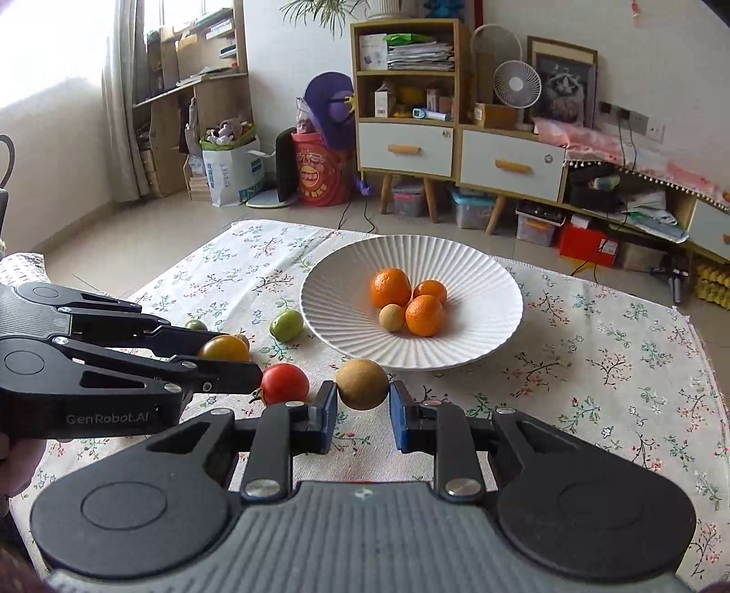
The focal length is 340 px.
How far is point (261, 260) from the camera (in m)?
0.457
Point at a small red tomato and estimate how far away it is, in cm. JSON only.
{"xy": [285, 382], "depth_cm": 24.8}
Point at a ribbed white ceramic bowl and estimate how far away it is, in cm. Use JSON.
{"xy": [482, 309], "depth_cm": 31.1}
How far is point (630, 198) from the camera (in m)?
0.853
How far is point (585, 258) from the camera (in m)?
1.030
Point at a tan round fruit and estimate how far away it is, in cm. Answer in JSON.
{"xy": [363, 383], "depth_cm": 13.4}
